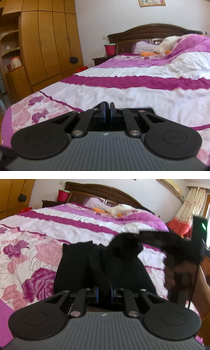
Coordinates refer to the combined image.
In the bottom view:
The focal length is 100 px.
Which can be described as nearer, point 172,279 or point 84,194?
point 172,279

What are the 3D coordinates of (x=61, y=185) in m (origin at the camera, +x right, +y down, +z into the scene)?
(-0.960, -1.676, 1.532)

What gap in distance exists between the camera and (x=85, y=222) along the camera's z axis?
65.9cm

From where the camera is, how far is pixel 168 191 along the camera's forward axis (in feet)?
5.370

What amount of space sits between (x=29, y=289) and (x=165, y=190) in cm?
289.5

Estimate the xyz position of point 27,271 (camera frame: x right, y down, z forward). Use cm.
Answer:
(-16.4, 2.1, 16.0)

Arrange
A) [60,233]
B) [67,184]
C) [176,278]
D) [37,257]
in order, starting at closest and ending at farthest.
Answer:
[176,278] → [37,257] → [60,233] → [67,184]

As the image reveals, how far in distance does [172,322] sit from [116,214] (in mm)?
1532

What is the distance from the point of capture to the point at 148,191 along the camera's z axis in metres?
1.698

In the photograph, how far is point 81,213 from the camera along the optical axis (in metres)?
0.976

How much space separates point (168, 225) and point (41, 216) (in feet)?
8.576

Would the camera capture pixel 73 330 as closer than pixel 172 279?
Yes

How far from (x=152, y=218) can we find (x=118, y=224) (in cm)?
52.9

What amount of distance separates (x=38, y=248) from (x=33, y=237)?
0.090 m

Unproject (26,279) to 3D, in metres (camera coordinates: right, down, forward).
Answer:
(-0.156, 0.034, 0.146)

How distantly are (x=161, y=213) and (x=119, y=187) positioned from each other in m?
1.237

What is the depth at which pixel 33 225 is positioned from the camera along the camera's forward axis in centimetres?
35.0

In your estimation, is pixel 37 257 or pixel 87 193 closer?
pixel 37 257

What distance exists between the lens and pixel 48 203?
1402 millimetres

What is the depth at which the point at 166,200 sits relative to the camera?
1.770m

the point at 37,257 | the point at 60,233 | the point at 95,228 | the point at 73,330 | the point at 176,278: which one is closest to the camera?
the point at 73,330

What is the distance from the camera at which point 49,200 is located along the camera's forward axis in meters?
1.389

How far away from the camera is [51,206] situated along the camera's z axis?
4.775 ft
